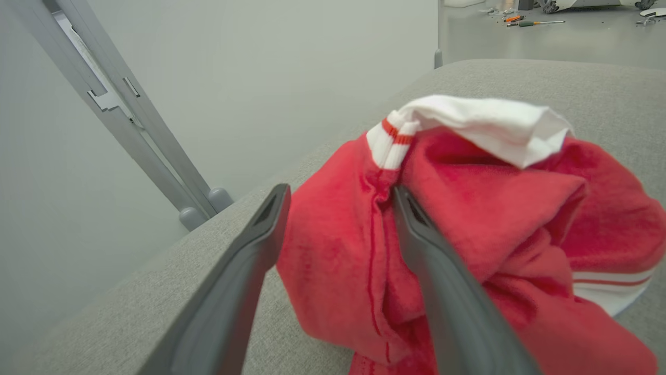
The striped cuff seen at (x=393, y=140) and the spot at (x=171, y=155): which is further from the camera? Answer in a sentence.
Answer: Of the striped cuff seen at (x=393, y=140) and the spot at (x=171, y=155), the more distant from the viewpoint is the spot at (x=171, y=155).
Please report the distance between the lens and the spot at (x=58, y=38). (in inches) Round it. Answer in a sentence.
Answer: From the viewpoint of this photo, the spot at (x=58, y=38) is 14 in away.
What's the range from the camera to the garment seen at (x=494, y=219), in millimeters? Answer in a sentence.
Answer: In camera coordinates, the garment seen at (x=494, y=219) has a depth of 83 mm.
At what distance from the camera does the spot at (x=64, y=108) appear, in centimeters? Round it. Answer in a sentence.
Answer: Measured from the camera, the spot at (x=64, y=108) is 37 cm away.
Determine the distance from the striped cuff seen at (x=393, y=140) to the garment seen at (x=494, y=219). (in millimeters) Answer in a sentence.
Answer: distance from the striped cuff seen at (x=393, y=140) to the garment seen at (x=494, y=219) is roughly 44 mm
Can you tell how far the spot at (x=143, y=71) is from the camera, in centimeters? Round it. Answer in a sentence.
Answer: From the viewpoint of this photo, the spot at (x=143, y=71) is 43 cm away.
